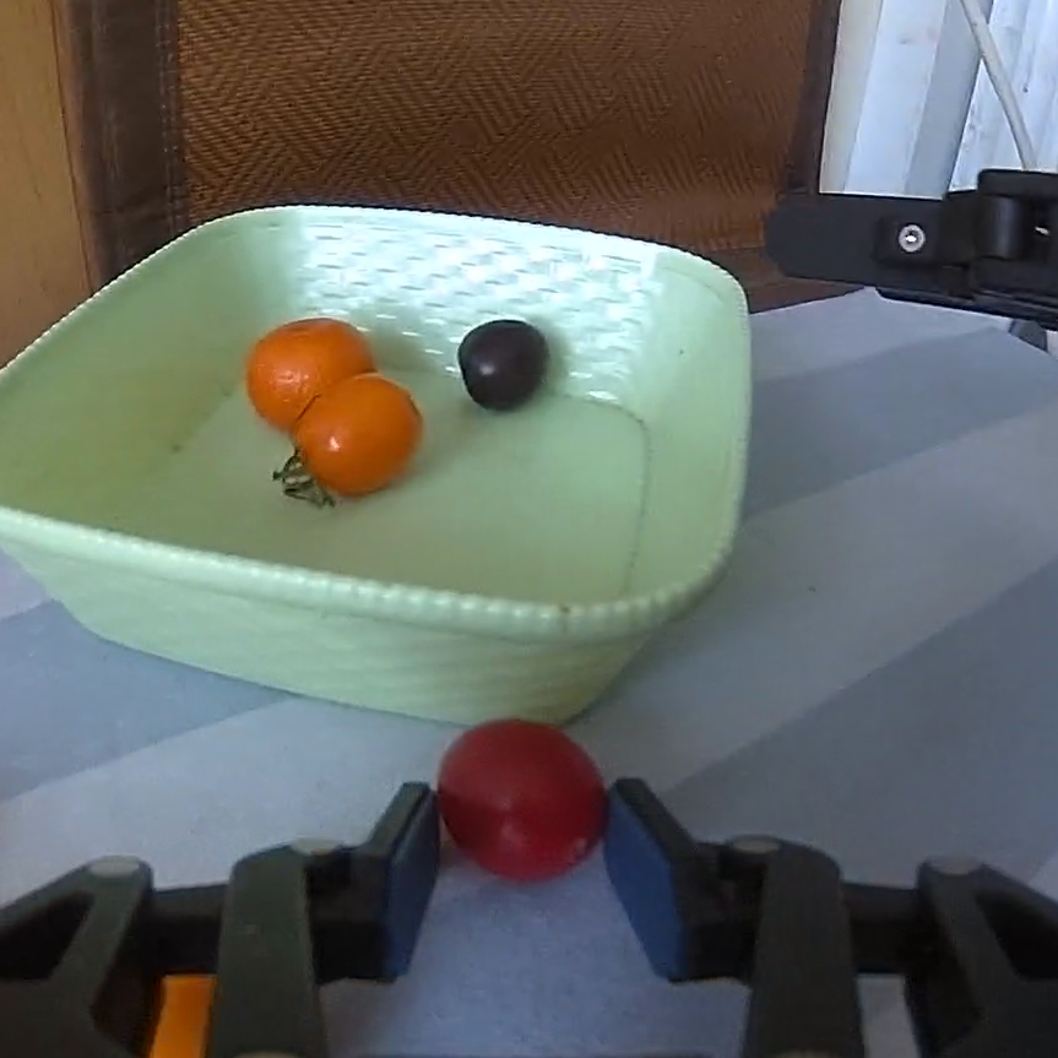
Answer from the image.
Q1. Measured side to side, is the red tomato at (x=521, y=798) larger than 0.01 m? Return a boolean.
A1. true

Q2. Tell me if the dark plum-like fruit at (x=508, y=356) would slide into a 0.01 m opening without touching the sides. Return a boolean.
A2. false

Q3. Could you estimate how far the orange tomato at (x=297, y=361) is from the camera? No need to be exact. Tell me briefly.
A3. About 0.24 m.

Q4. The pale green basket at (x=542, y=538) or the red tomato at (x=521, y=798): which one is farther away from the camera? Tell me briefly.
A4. The pale green basket, it's more distant.

